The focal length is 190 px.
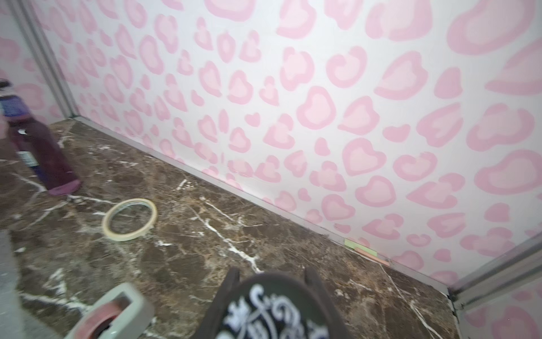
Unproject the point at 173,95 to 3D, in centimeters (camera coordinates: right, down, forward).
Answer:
(-23.2, -16.7, 46.0)

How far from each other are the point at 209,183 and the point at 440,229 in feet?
1.693

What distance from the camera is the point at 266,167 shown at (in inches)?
17.96

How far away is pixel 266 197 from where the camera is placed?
503 millimetres

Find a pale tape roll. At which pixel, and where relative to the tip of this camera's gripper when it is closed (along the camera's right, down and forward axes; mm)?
[129, 219], offset (-287, 45, 295)

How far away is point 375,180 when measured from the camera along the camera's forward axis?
36.8cm

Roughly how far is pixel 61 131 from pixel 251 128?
589 millimetres

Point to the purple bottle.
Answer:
(38,147)

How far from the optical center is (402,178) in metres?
0.346

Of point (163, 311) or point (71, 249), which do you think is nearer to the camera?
point (163, 311)

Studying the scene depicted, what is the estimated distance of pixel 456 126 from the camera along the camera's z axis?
0.919ft

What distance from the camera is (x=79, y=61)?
529 mm

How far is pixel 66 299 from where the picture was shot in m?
0.282

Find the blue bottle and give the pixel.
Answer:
(276,310)

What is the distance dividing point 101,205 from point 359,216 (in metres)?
0.558

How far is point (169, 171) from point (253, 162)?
0.236 m

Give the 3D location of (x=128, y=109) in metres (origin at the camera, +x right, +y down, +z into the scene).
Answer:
(-0.407, -0.162, 0.548)

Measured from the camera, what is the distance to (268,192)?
1.615 ft

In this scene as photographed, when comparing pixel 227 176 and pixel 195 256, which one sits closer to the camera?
pixel 195 256

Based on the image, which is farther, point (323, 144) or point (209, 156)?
point (209, 156)
